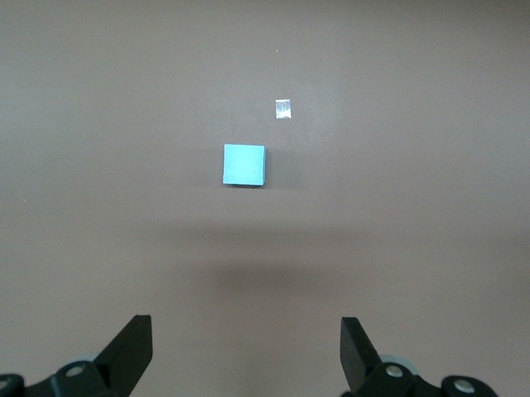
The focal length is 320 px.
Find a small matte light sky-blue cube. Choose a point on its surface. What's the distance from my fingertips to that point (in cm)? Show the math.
Where the fingertips would meet: at (247, 323), depth ≈ 16.4 cm
Small matte light sky-blue cube: at (243, 159), depth ≈ 49.1 cm
Ahead = object depth − fingertip depth = 49.1 − 16.4 = 32.7 cm
Right of the fingertips ≈ -2.6 cm
Down from the fingertips ≈ -12.8 cm
Total distance = √(ahead² + right² + down²) = √(32.7² + (-2.6)² + (-12.8)²) = 35.2 cm
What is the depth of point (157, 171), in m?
0.55
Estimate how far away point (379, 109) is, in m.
0.53
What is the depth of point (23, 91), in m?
0.54
